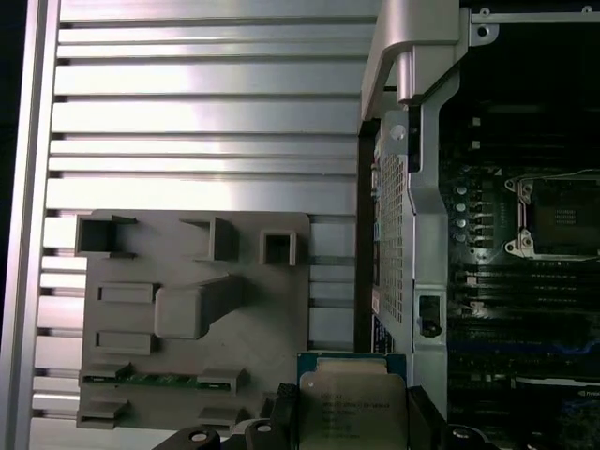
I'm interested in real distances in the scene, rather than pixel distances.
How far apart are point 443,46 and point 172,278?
0.289 m

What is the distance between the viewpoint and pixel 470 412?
31.3 cm

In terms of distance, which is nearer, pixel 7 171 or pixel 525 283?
pixel 525 283

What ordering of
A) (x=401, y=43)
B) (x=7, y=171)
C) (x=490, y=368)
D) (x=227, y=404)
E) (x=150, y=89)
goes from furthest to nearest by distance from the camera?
(x=7, y=171) > (x=150, y=89) > (x=227, y=404) > (x=490, y=368) > (x=401, y=43)

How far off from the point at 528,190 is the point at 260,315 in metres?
0.261

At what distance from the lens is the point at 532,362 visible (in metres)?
0.268

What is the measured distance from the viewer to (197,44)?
14.51 inches

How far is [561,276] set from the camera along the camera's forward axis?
0.314 m

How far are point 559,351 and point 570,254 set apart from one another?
0.268ft

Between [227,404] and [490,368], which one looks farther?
[227,404]

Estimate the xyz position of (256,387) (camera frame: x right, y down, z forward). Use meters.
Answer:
(-0.040, 0.146, 0.340)

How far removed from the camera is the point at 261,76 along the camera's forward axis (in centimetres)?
36.2

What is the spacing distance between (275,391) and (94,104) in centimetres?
33.6

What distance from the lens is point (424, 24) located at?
7.34 inches

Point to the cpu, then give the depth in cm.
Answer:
[352, 398], 13.3 cm

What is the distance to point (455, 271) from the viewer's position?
0.320m

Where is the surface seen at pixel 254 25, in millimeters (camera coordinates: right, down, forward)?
(-45, -202, 365)

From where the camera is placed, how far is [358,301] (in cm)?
32.8
